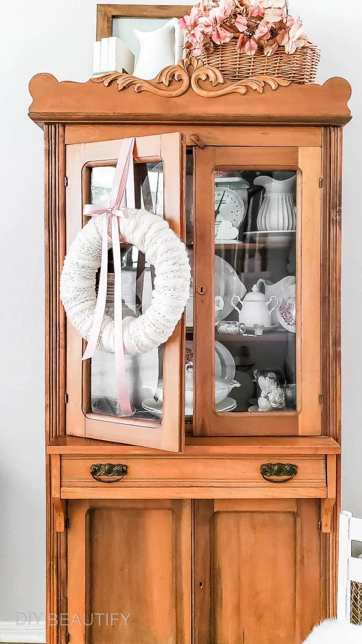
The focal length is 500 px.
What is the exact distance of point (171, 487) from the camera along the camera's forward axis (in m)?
1.42

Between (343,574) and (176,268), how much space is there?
893mm

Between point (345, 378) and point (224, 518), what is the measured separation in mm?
743

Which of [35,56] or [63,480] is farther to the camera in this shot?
[35,56]

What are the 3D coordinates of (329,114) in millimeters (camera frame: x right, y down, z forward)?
(415, -581, 1410)

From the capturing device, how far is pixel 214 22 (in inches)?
54.0

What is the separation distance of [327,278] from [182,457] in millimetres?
666

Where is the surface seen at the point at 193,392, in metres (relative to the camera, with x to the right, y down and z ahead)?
(0.04, 0.21, 1.49)

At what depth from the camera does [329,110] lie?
4.62ft

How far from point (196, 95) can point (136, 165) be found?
0.87ft

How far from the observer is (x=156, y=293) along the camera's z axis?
133 cm

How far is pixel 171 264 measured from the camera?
130cm

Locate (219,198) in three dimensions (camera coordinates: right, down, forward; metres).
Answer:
(0.11, -0.37, 1.50)

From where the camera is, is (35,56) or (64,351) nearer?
(64,351)

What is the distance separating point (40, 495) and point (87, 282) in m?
0.98

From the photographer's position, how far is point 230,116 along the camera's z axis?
1416mm

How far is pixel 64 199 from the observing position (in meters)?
1.46

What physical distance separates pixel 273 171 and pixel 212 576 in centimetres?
121

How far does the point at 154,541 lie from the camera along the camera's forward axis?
58.7 inches

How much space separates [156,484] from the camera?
1.42 metres

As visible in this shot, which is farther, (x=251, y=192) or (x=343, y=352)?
(x=343, y=352)
